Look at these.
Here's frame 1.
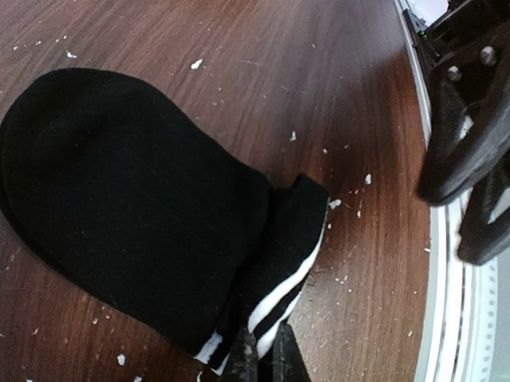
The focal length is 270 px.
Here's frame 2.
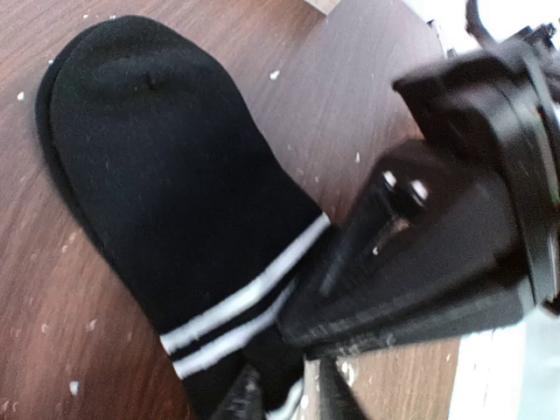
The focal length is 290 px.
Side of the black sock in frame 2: left.
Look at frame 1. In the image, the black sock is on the left.
